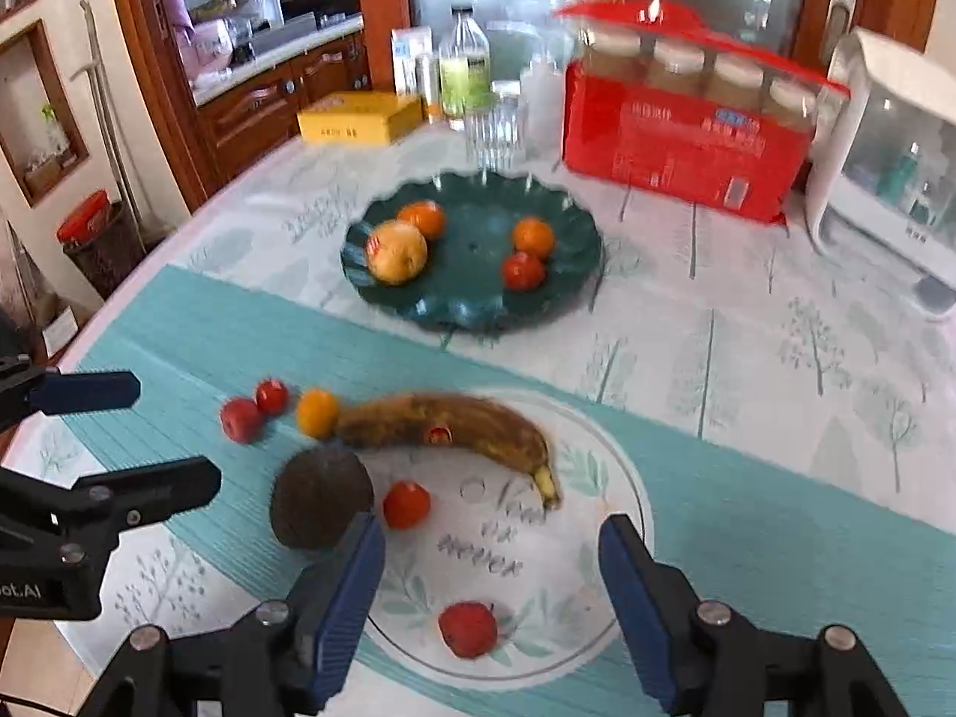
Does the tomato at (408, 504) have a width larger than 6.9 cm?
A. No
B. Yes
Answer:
A.
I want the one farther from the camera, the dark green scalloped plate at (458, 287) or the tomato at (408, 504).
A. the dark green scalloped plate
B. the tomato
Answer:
A.
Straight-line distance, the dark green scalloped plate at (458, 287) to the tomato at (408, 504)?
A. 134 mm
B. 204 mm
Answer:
B.
